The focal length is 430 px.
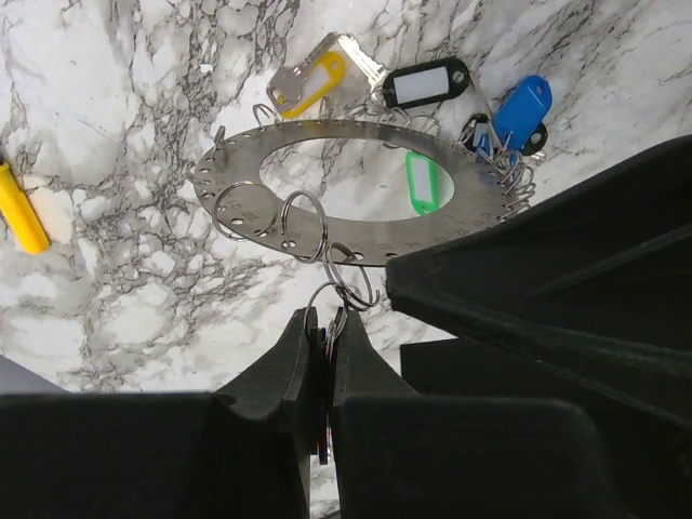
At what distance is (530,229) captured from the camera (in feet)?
0.342

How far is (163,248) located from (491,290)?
1.047ft

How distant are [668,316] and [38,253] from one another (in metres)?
0.464

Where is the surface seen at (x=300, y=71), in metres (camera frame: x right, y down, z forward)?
(-0.029, -0.111, 0.243)

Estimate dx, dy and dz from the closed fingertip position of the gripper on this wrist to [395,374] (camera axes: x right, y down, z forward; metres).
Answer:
(0.016, 0.004, -0.061)

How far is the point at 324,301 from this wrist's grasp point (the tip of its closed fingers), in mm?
205

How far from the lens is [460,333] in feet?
0.312

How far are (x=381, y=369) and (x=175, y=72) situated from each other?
0.835ft

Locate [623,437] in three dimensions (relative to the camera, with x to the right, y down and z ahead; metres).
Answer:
(0.069, 0.043, 0.105)

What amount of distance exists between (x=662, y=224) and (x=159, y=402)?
0.110 meters

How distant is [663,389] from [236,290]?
1.093 feet

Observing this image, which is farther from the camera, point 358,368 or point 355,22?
point 355,22

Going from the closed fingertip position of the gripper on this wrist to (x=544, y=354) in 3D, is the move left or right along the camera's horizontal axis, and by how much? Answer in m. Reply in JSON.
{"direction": "right", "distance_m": 0.044}

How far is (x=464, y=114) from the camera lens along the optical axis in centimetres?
24.8

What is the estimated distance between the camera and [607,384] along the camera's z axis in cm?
7.3

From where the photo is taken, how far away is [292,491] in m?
0.068

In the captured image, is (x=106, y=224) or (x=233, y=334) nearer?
(x=106, y=224)

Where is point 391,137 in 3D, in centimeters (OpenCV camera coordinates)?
(2.5, -7.4, 24.6)

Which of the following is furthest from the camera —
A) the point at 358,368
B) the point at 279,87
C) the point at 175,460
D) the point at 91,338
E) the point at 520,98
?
the point at 91,338

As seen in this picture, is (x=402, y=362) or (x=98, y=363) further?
(x=98, y=363)

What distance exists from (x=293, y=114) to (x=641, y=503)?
0.246 m

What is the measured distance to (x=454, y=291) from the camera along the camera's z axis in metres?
0.097

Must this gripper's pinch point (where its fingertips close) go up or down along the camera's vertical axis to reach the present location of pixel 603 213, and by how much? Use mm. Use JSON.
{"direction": "up", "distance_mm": 31}

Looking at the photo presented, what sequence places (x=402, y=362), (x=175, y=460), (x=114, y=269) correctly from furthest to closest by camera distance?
(x=114, y=269), (x=402, y=362), (x=175, y=460)

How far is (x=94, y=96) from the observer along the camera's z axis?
28.5 centimetres

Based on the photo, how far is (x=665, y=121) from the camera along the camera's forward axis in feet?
0.758

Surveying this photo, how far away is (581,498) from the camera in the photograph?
0.095 feet
